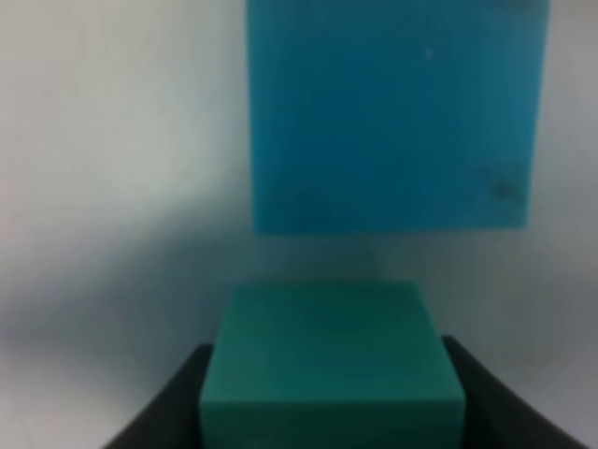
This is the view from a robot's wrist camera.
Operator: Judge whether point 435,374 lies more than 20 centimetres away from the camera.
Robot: No.
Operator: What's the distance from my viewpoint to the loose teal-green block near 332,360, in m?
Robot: 0.093 metres from the camera.
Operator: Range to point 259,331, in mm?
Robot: Around 103 millimetres.
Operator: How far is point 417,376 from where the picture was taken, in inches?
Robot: It's roughly 3.5 inches from the lens.
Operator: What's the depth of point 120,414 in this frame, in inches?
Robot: I'd estimate 4.1 inches.
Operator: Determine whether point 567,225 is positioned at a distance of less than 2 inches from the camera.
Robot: No.
